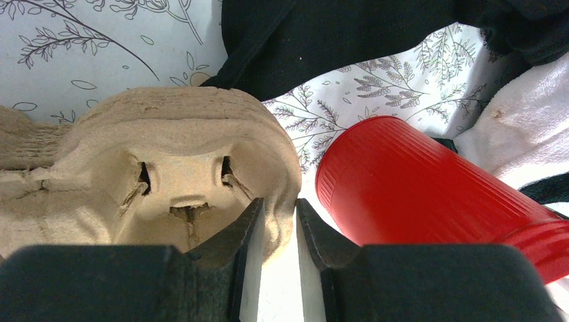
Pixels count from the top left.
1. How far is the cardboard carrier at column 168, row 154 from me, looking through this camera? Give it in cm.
11.5 cm
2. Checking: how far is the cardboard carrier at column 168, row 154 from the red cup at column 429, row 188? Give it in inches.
5.6 in
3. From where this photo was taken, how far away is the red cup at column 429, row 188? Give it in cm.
16.6 cm
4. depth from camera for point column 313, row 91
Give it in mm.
206 mm
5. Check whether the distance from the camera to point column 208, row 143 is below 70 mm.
nope
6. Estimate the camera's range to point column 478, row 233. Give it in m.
0.135 m
